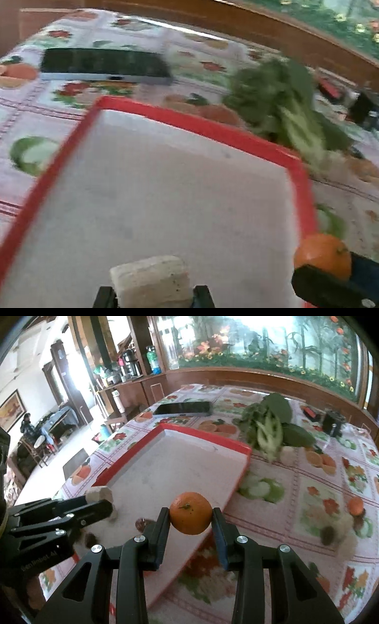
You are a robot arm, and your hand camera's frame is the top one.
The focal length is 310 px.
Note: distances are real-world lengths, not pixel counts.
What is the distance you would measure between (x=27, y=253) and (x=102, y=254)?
5.1cm

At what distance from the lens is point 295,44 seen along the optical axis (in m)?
1.19

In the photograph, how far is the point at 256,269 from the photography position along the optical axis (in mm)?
213

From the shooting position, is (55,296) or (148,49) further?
(148,49)

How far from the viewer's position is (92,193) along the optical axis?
224 millimetres

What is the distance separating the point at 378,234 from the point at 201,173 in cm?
21.3

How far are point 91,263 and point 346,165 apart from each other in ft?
1.09

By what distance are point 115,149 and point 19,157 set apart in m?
0.09

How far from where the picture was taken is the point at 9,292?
146 millimetres

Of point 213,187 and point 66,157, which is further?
point 213,187

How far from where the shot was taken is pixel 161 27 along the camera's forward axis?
528 millimetres

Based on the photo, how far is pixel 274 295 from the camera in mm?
200

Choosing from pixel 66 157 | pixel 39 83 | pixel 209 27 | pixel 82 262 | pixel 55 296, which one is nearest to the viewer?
pixel 55 296

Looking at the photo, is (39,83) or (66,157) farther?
(39,83)

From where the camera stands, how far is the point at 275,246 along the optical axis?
23.4 centimetres

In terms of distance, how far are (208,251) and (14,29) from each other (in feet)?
4.30

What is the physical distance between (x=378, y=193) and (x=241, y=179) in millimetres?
211

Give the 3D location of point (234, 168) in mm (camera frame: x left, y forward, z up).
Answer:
(-42, 290, -13)

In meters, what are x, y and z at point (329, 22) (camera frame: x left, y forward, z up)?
(-0.620, 1.170, 0.600)

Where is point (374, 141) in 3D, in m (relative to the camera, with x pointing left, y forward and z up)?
(-0.321, 0.464, 0.037)

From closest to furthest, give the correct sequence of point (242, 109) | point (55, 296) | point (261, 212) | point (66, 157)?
1. point (55, 296)
2. point (66, 157)
3. point (261, 212)
4. point (242, 109)

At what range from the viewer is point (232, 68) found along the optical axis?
472 millimetres

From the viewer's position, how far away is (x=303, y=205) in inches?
9.85
